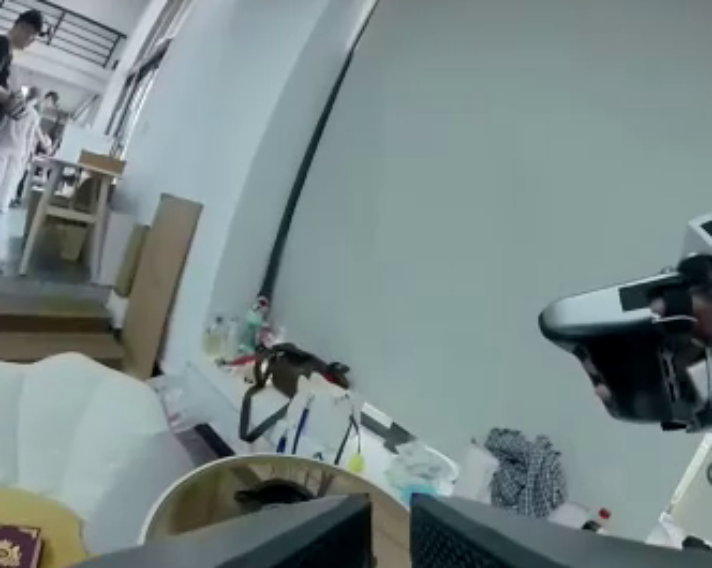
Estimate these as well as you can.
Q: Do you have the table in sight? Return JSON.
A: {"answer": true}
